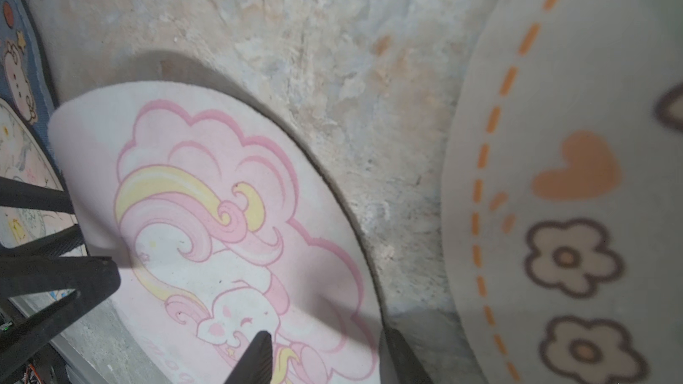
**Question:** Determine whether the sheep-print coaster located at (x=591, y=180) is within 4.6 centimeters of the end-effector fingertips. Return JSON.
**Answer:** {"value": false}

